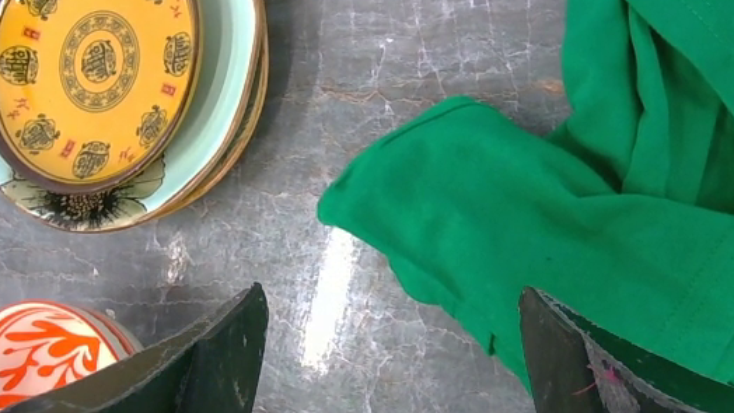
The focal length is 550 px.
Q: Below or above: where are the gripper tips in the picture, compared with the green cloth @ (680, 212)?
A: The gripper tips appear below the green cloth @ (680, 212) in the picture.
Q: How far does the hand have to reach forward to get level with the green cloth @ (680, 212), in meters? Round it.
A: About 0.06 m along the axis.
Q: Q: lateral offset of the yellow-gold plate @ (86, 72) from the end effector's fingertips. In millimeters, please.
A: Around 170 mm left.
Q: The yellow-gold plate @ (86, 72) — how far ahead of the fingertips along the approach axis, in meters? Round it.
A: Approximately 0.18 m.
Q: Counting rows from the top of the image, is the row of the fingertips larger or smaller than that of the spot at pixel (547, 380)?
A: The row number is smaller for the fingertips.
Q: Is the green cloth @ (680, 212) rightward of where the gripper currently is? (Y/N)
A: Y
